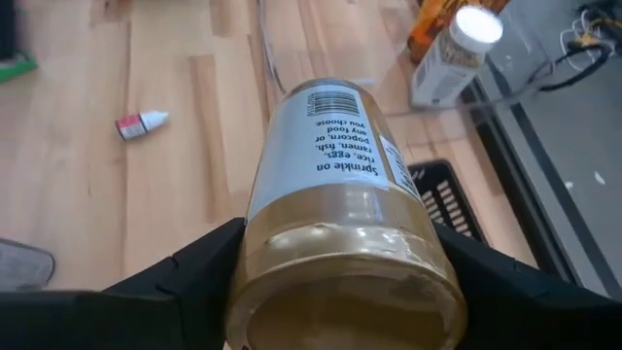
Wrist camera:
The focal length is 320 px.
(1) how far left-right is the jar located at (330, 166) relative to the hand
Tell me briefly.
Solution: Approximately 0.2 inches left.
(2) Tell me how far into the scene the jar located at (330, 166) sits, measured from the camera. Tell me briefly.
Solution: The camera is 3.2 inches from the jar located at (330, 166).
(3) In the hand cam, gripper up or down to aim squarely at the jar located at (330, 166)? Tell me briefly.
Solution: Move up in the image.
